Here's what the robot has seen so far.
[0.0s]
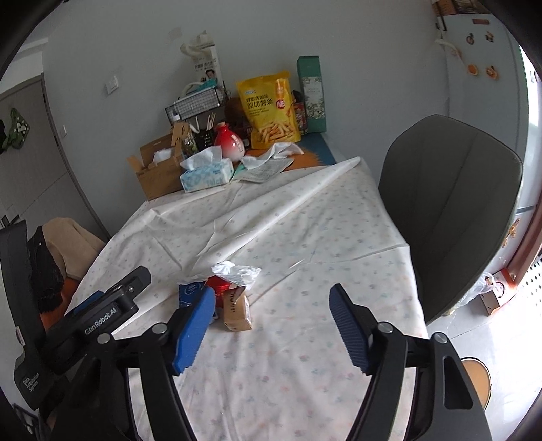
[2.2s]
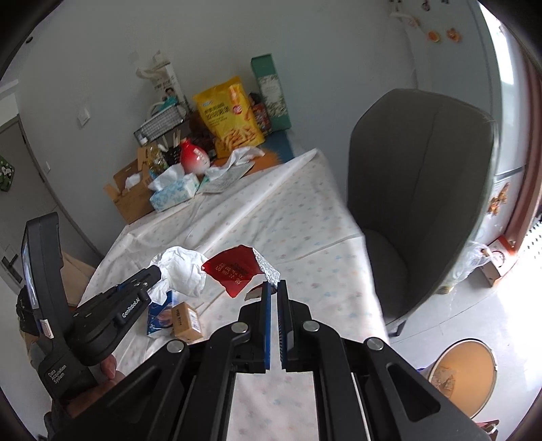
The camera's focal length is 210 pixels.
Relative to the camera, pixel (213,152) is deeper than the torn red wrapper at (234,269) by 0.668 meters.
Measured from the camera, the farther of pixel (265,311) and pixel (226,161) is pixel (226,161).
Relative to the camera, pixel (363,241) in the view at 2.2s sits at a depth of 0.290 meters.
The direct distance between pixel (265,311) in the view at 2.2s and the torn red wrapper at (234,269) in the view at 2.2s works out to 0.060 meters.
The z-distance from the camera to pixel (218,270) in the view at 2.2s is 0.151 meters.
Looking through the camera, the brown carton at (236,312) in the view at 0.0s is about 0.220 meters away.
